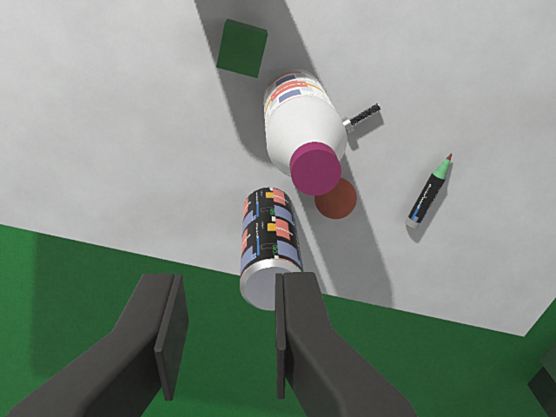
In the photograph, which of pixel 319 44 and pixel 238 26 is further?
pixel 319 44

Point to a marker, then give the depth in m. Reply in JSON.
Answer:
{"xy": [428, 195], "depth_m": 0.435}

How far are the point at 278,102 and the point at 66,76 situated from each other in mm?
207

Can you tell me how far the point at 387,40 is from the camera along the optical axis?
37.2 cm

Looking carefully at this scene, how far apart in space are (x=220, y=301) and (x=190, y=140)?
101.1 centimetres

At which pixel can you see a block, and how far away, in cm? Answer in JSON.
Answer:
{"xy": [241, 48], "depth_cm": 33.6}

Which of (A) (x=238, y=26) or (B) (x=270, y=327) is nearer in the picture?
(A) (x=238, y=26)

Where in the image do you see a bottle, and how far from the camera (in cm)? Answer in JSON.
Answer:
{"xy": [303, 131], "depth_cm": 26.3}

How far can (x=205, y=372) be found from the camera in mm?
1504

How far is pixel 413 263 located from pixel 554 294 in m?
0.200

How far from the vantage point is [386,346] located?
1.482 meters

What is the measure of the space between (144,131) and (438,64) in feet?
0.928

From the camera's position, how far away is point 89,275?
1.270 meters

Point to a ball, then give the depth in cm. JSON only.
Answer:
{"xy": [337, 201], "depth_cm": 40.2}

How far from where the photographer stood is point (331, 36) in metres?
0.368

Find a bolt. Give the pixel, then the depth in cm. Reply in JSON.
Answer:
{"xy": [360, 117], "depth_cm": 39.5}

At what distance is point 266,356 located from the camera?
1479 mm

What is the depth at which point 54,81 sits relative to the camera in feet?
1.231

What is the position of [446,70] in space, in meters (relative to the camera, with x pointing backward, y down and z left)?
(-0.387, -0.128, -0.157)

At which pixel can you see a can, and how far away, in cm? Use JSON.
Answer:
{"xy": [268, 245], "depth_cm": 34.0}

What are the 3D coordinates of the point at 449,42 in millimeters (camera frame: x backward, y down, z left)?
(-375, -150, -154)

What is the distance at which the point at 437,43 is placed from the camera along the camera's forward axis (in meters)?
0.375
